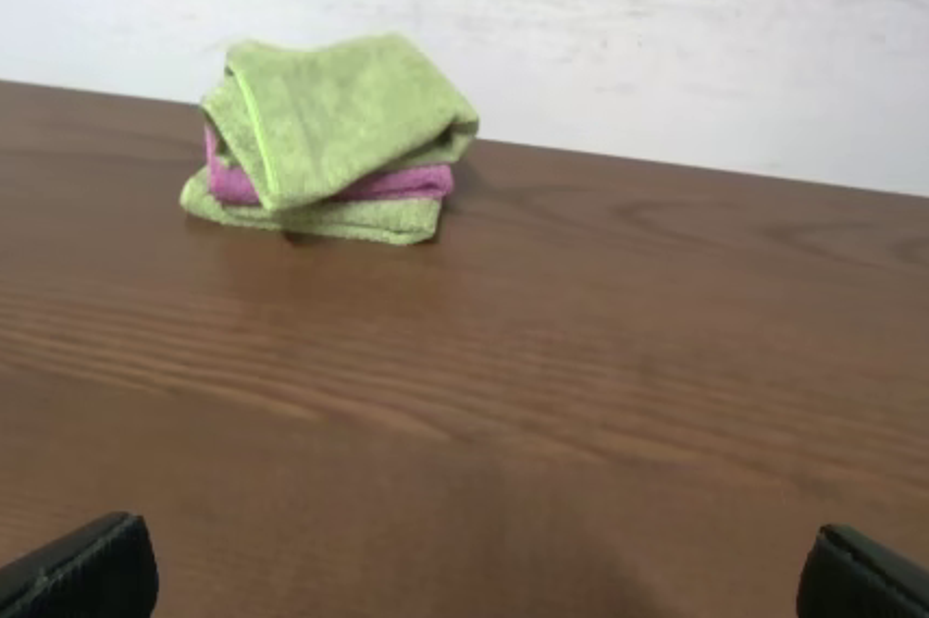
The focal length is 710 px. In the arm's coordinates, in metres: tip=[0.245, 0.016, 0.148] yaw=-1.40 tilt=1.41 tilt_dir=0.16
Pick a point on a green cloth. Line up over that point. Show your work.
Green cloth: pixel (384, 220)
Spot straight below the gripper: below the image
Gap right in the image ~ -0.049 m
Gap up in the image ~ 0.347 m
Image right, in the arm's axes = (cos(yaw), sin(yaw)) = (cos(-1.40), sin(-1.40)) = (0.170, -0.985)
Image up, in the arm's axes = (-sin(yaw), cos(yaw)) = (0.985, 0.170)
Move = gap right * image right + gap up * image up = -0.049 * (0.170, -0.985) + 0.347 * (0.985, 0.170) = (0.333, 0.107) m
Target = tip + move = (0.245, 0.016) + (0.333, 0.107) = (0.578, 0.123) m
Distance to move = sqrt(0.333**2 + 0.107**2) = 0.350 m
Already lined up (within 0.02 m)? 0.350 >= 0.02, so no
